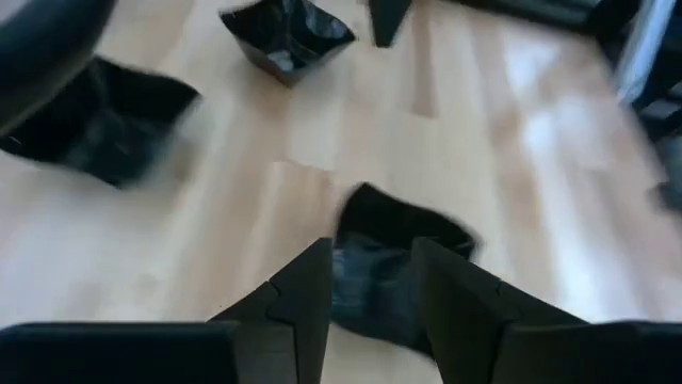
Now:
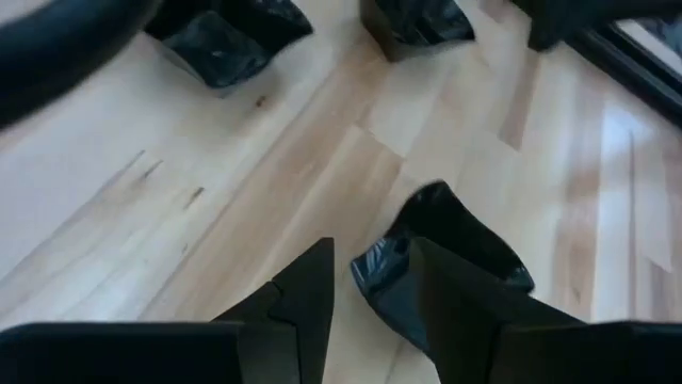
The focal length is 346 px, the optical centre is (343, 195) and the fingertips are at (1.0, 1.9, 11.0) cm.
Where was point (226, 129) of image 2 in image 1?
[157, 213]
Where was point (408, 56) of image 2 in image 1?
[302, 75]
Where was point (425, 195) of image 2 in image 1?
[358, 199]
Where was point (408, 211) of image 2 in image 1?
[347, 218]
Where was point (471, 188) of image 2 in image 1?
[404, 170]
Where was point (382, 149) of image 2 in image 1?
[308, 171]
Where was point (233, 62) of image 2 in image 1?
[143, 150]
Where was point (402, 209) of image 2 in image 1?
[341, 218]
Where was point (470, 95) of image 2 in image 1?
[373, 87]
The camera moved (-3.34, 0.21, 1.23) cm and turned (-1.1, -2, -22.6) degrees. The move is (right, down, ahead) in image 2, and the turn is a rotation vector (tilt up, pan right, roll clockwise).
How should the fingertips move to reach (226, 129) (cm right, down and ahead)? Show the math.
Same point in image 1: (157, 213)
Lens distortion: small
Without the rotation = (157, 213) rotated by (1.1, 2, 22.6) degrees = (180, 137)
Shift in x = 180 - 226 = -46 px
Pixels from centre = 180 - 343 = -163 px
Depth = (focal length · move right - pixels from centre · move ahead) / shift = (346 · (-3.34) - (-163) · 1.23) / (-46) = (-1155.64 - (-200.49)) / (-46) = -955.15 / (-46) = 20.8 cm
Right of the camera = (x - centre x) · depth / focal length = (226 - 343) · 20.8 / 346 = -7.0 cm
Down from the camera = (y - centre y) · depth / focal length = (129 - 195) · 20.8 / 346 = -4.0 cm
Offset = (right, down, depth) - fingertips = (-7.0, -4.0, 20.8) - (1.0, 1.9, 11.0) = (-8.0, -5.9, 9.8) cm
Between the fingers? no
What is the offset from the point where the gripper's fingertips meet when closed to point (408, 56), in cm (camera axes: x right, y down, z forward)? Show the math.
Same point in image 1: (302, 75)
Lens distortion: small
Without the rotation = (302, 75) rotated by (1.1, 2, 22.6) degrees = (364, 64)
Shift in x = 364 - 408 = -44 px
Pixels from centre = 364 - 343 = 21 px
Depth = (focal length · move right - pixels from centre · move ahead) / shift = (346 · (-3.34) - 21 · 1.23) / (-44) = (-1155.64 - 25.83) / (-44) = -1181.47 / (-44) = 26.9 cm
Right of the camera ≈ 5.1 cm
Down from the camera ≈ -11.0 cm
Offset = (right, down, depth) - fingertips = (5.1, -11.0, 26.9) - (1.0, 1.9, 11.0) = (4.1, -12.9, 15.9) cm
Between the fingers? no
